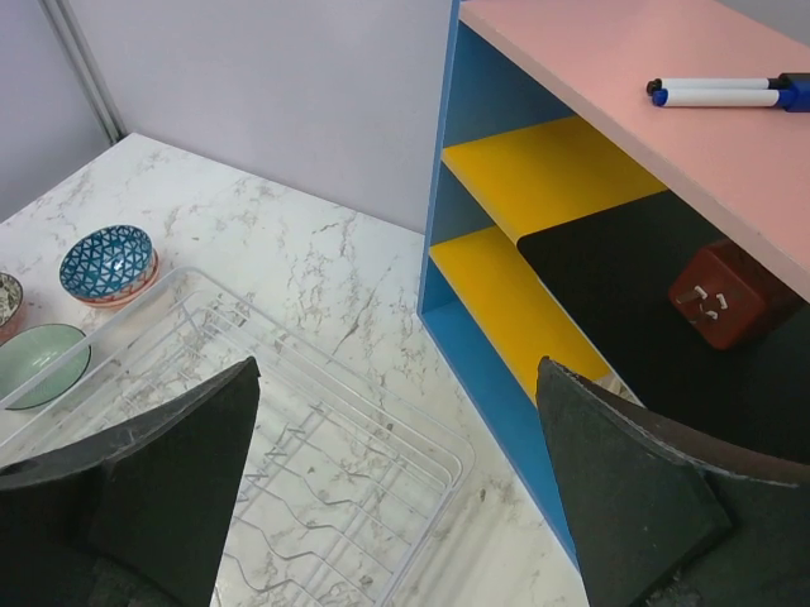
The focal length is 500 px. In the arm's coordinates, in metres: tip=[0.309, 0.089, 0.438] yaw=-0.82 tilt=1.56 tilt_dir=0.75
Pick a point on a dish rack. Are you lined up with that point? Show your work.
Dish rack: pixel (352, 473)
Where the gripper would land if lowered straight down: (380, 605)
Offset right in the picture ≈ -0.035 m
Offset up in the picture ≈ 0.128 m
Picture right, in the arm's axes = (cos(yaw), sin(yaw)) = (cos(-0.82), sin(-0.82)) = (0.682, -0.731)
Picture up, in the arm's axes = (-sin(yaw), cos(yaw)) = (0.731, 0.682)
Move = offset right * picture right + offset up * picture up = -0.035 * (0.682, -0.731) + 0.128 * (0.731, 0.682) = (0.070, 0.113) m
New position = tip + move = (0.309, 0.089) + (0.070, 0.113) = (0.379, 0.202) m
Length of the move = sqrt(0.070^2 + 0.113^2) = 0.133 m
Lined up (within 0.02 m)? 0.133 >= 0.02, so no
